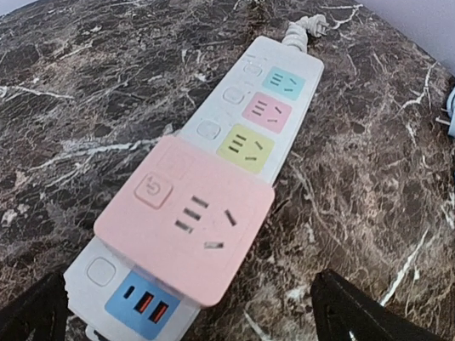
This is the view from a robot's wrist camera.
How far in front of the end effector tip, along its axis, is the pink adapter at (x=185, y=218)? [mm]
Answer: 29 millimetres
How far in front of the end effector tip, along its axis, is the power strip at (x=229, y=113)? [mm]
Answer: 153 millimetres
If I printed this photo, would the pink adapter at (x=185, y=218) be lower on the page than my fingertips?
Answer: No
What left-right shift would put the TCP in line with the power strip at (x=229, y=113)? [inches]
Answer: Right 1.2 inches
